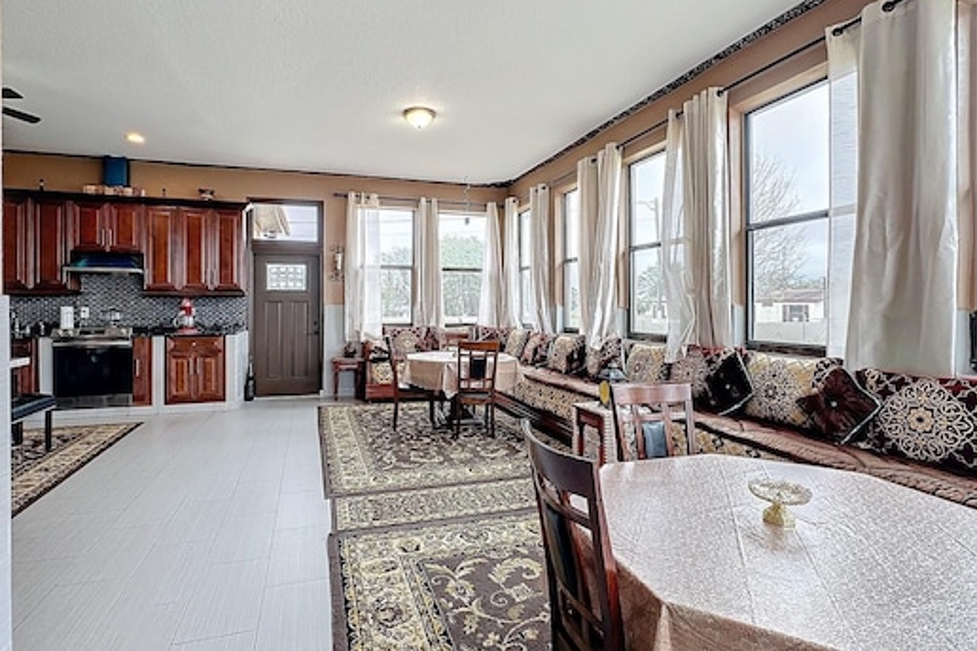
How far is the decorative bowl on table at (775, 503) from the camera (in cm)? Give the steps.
Endpoints: (749, 490), (810, 490)
Actual size ≈ 15.1 cm
Apparent size = 810 - 749 = 61 px
Focal length ≈ 550 px
Depth = focal length · actual size / apparent size = 550 · 15.1 / 61 = 136.1 cm
